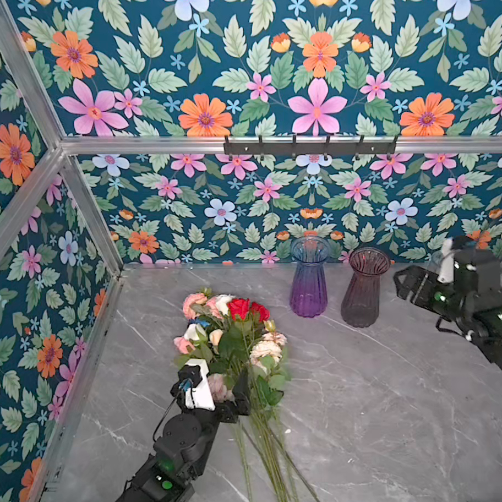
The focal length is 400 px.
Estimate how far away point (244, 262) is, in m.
1.249
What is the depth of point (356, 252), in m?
0.967
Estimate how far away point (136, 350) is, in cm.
104.0
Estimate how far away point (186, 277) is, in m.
1.206
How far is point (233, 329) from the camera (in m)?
0.989
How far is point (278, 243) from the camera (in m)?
1.198
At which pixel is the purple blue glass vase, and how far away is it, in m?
(308, 284), 0.998 m
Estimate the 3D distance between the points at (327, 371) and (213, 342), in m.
0.289
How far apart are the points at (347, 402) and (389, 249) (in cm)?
50.7
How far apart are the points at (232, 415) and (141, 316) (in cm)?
52.1
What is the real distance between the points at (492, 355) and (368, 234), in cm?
66.8
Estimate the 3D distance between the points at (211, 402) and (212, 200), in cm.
60.0
